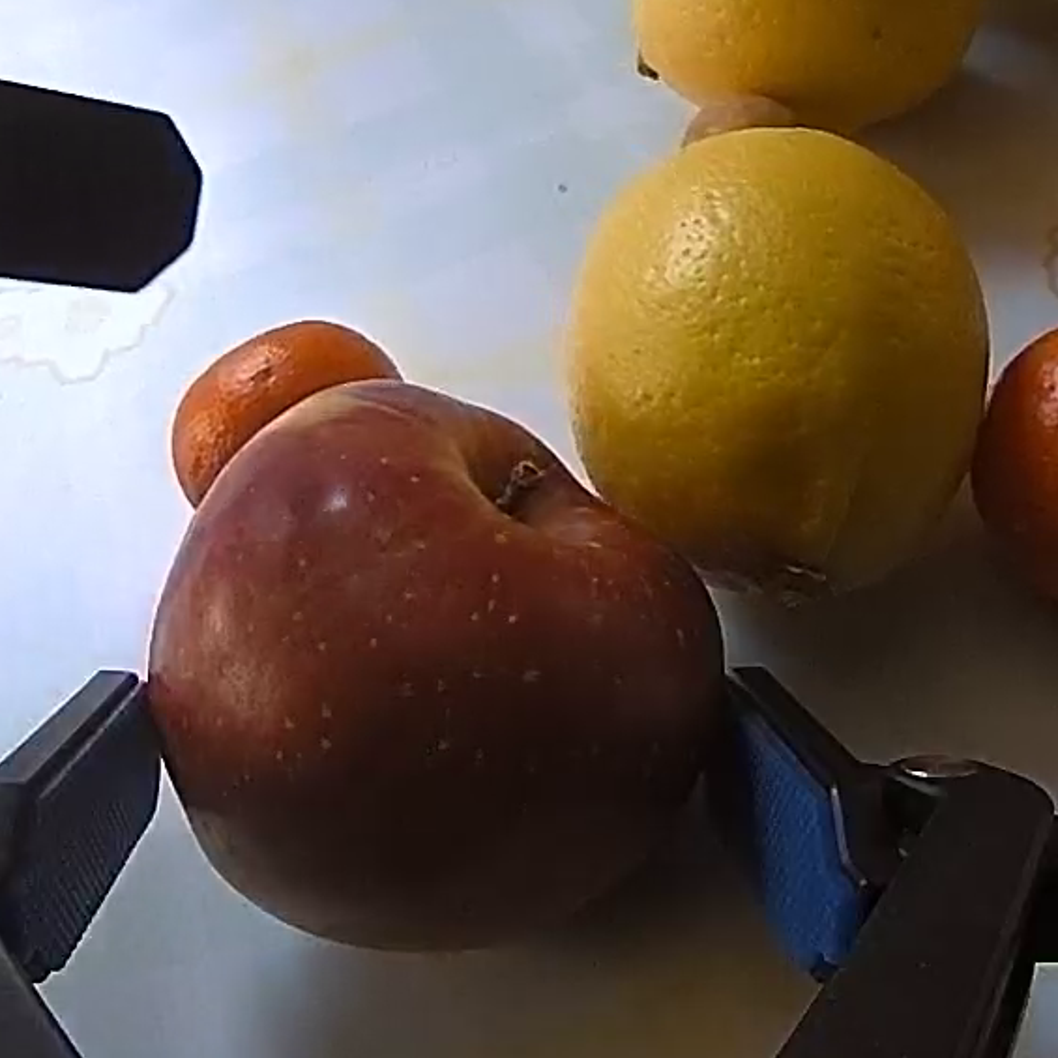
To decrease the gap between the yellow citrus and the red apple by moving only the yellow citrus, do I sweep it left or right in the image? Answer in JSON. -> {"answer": "left"}
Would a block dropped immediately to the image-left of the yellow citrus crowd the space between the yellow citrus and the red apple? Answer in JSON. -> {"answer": "yes"}
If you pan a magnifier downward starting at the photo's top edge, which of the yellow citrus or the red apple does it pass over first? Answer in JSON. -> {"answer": "the yellow citrus"}
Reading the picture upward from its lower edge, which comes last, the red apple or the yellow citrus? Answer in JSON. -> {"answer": "the yellow citrus"}
